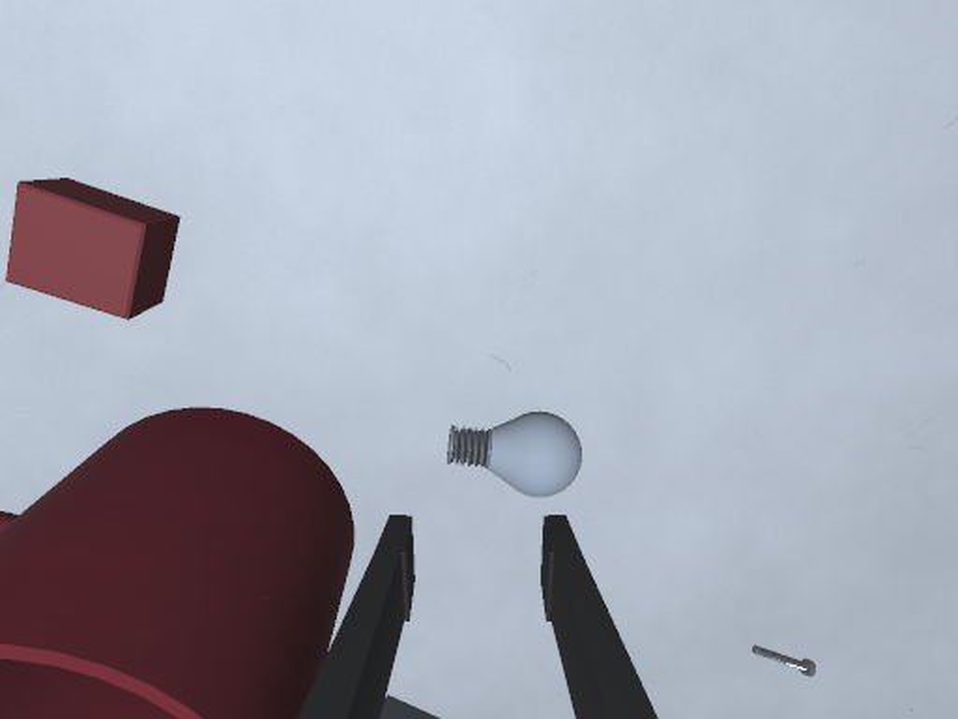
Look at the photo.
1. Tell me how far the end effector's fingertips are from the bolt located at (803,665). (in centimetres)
13.8
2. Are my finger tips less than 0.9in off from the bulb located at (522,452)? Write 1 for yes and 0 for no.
0
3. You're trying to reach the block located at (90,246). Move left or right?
left
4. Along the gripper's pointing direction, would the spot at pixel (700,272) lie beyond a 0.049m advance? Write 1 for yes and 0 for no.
0
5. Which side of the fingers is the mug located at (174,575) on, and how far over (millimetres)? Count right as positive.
-60
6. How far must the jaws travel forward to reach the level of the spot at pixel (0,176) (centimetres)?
2.1
